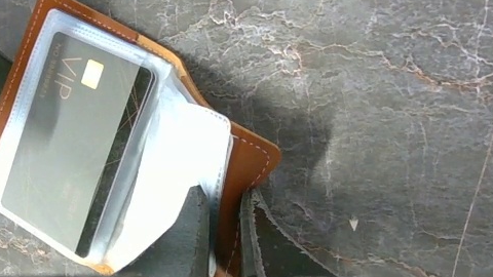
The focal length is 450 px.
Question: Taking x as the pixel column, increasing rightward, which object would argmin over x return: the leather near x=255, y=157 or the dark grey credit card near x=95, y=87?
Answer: The dark grey credit card

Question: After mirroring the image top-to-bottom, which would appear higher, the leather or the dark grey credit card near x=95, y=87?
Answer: The leather

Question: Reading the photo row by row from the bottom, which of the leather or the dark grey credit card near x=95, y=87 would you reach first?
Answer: The leather

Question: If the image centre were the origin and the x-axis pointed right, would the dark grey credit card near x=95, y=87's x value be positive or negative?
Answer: Negative

